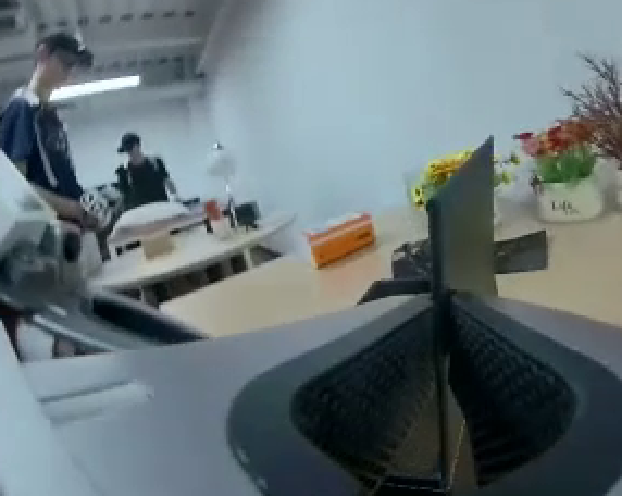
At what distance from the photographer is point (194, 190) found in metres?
4.713

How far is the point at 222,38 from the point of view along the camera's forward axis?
2993 mm

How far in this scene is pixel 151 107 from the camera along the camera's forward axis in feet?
14.369

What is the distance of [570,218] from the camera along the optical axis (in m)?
0.446

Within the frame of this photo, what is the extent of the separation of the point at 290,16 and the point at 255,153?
1.418 m

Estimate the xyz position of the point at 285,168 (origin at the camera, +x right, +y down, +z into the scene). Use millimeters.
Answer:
(-203, -580, 2536)

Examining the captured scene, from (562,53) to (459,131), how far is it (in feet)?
1.546

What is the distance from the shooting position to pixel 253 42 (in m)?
2.361

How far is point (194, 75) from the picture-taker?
4430mm

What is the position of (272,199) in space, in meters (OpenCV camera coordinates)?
(-0.338, -0.415, 3.019)

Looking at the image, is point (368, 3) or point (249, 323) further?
point (368, 3)

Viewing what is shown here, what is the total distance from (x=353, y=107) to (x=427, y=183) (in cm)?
106.9

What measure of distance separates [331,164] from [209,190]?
10.579ft

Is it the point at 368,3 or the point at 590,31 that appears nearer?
the point at 590,31

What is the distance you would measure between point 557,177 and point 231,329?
24.49 inches

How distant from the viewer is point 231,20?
2.668 metres

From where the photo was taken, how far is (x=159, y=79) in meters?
4.411

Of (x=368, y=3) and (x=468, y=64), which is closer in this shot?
(x=468, y=64)

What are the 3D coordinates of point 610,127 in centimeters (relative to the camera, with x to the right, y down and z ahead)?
(46.2, -16.7, 34.5)

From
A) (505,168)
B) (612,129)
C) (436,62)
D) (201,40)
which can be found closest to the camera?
(612,129)

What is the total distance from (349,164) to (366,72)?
1.758 feet

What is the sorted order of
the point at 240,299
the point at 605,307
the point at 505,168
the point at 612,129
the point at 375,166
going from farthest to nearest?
the point at 375,166 → the point at 240,299 → the point at 505,168 → the point at 612,129 → the point at 605,307

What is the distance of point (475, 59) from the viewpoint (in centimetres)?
82.9
